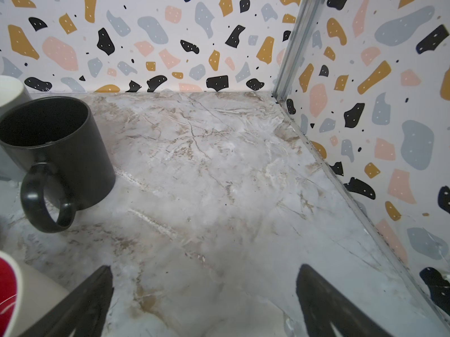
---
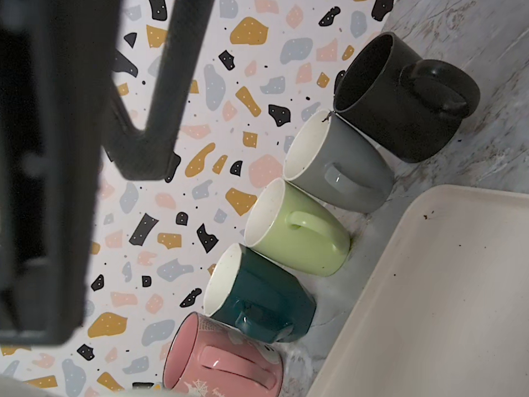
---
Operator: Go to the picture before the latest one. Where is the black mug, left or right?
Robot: left
